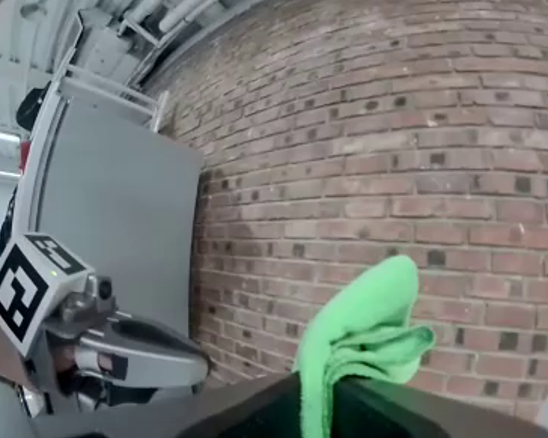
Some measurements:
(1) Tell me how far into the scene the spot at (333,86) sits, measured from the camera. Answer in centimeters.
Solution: Close to 68.2 cm.
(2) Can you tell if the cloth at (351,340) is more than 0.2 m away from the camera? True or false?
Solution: false
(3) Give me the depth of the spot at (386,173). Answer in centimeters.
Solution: The spot at (386,173) sits about 53.1 cm away.
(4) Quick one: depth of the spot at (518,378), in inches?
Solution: The camera is 9.2 in from the spot at (518,378).
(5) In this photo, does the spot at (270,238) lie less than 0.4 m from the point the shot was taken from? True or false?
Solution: false
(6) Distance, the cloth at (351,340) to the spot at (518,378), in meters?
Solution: 0.579 m or so.
